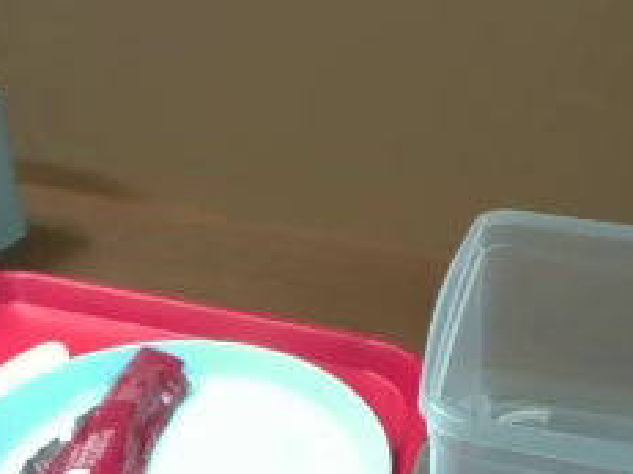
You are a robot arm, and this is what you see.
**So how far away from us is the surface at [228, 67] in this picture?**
approximately 639 mm

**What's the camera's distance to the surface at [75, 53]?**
approximately 674 mm

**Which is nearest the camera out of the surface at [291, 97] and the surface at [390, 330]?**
the surface at [390, 330]

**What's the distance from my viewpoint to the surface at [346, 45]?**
approximately 606 mm

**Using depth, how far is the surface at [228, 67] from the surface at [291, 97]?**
approximately 50 mm

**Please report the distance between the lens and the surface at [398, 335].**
approximately 515 mm

